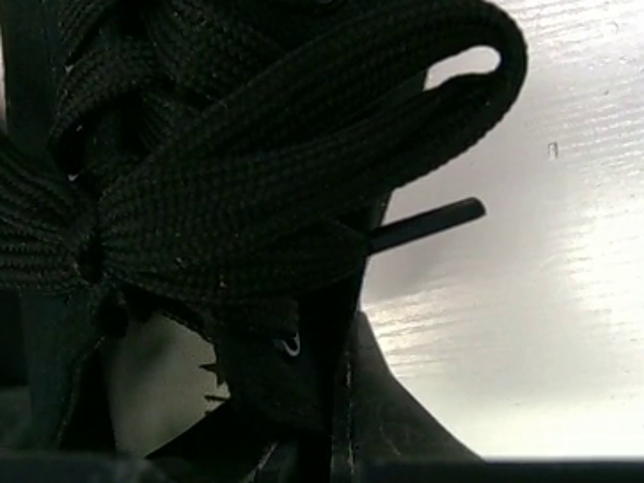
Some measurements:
Distance from camera to the point at <226, 110>: does it exceed 20cm? no
Can you tell how much farther the camera is from the point at <380, 329> than from the point at <375, 50>? In cm, please. Just the number. 18.7
Say whether the point at <371, 373> is located less than 5cm from the camera that shot this. no
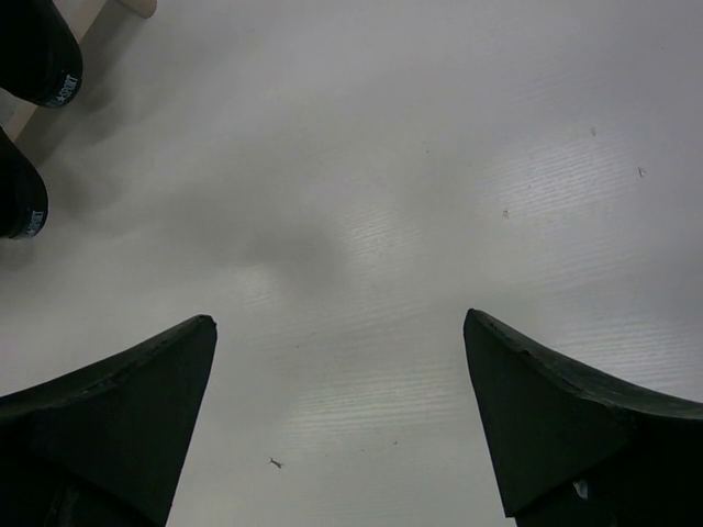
Distance from camera to the point at <598, 47>: does it exceed 60cm? no
Say whether the point at <18, 354> is located less than 100cm from the camera that shot this. yes
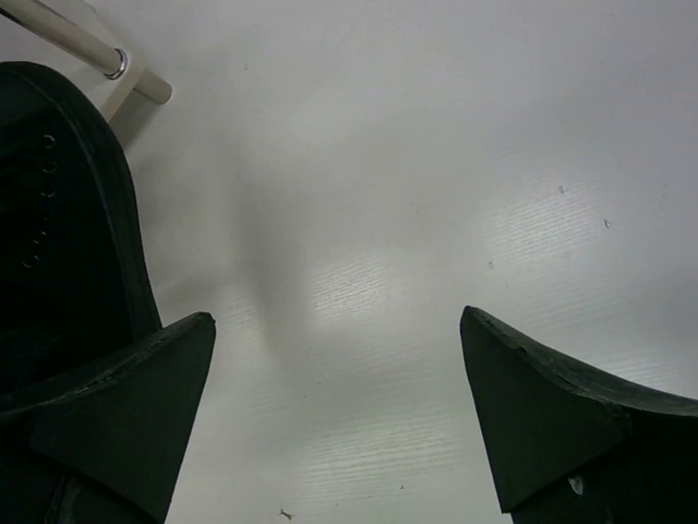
Distance from camera to the point at <76, 130>: does it exceed 10cm? yes
Say whether the point at <576, 509> is located less than 10cm from the camera that shot this. yes
